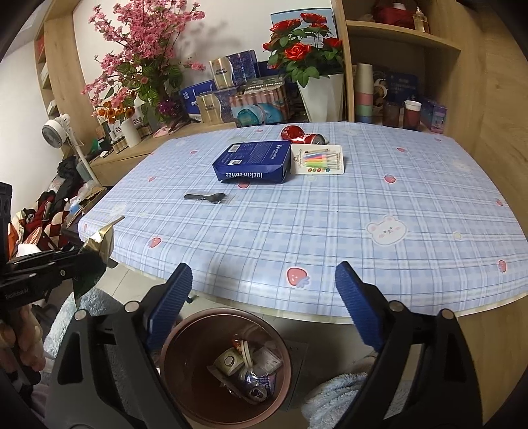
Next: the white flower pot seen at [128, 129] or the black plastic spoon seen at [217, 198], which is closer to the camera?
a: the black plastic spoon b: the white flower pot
a
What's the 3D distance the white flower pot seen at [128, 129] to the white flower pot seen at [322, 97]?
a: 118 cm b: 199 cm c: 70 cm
a
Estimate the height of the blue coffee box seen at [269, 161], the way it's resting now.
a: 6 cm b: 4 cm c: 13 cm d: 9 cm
b
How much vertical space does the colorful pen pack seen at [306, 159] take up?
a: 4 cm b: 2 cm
a
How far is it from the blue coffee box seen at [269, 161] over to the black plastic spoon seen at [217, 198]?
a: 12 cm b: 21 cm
a
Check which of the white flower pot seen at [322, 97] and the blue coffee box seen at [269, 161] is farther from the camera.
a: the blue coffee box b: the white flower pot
b
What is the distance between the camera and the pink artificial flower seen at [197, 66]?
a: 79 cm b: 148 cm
a
